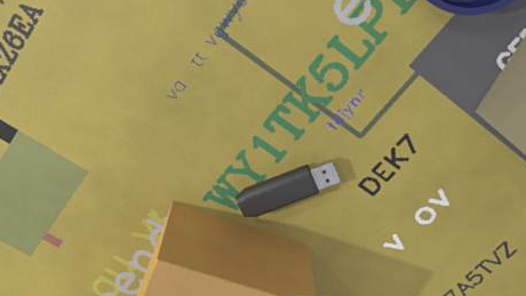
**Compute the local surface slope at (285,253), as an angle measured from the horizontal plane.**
90 deg

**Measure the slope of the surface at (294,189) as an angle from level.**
1 deg

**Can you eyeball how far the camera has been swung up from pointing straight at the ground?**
25 deg

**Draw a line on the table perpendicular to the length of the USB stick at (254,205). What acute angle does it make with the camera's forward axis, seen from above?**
23 deg

